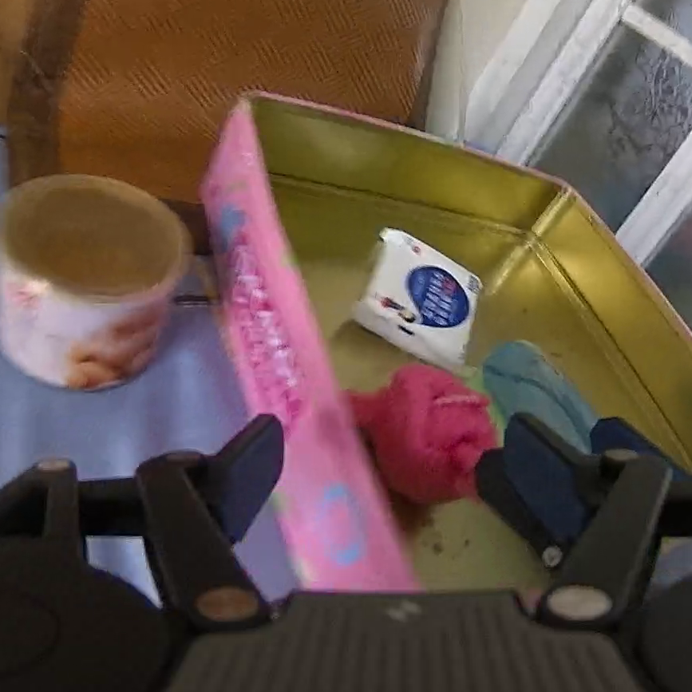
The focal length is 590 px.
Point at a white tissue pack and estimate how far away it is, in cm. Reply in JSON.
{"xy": [420, 298], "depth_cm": 35.0}
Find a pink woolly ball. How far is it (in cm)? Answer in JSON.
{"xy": [429, 433], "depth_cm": 23.4}
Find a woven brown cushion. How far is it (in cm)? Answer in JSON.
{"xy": [236, 3], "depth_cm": 39.3}
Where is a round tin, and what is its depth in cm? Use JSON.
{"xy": [89, 282], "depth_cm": 19.7}
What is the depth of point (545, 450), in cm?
11.9
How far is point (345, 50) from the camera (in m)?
0.474
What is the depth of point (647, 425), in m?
0.398
